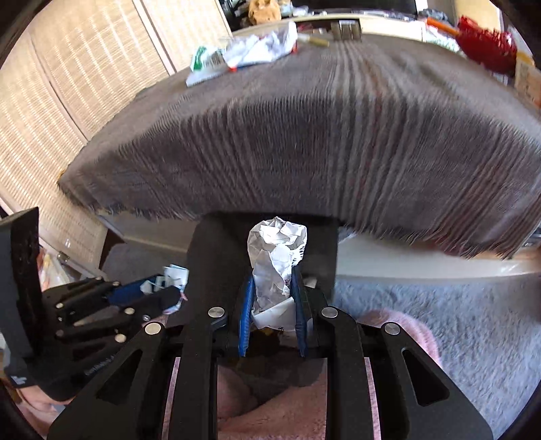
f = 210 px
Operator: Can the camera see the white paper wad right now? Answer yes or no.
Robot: yes
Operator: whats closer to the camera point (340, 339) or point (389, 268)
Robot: point (340, 339)
